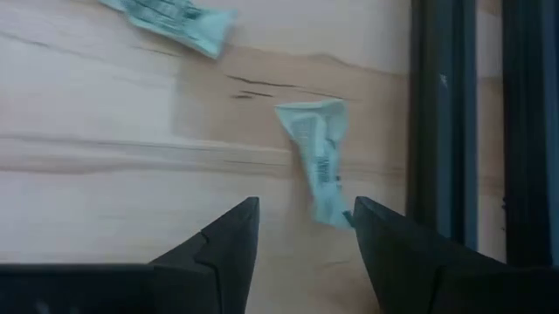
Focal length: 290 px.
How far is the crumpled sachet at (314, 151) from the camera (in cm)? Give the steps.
True span ≈ 5.0 cm
Opposite edges: (310, 102), (321, 222)
Span in the image = √((321 − 310)² + (222 − 102)²) = 121 px
Distance from the camera = focal length × true span / span in the image = 290 × 5.0 / 121 = 12.0 cm
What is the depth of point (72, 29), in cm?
11.5
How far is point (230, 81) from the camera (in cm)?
12.4
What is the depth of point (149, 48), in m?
0.119
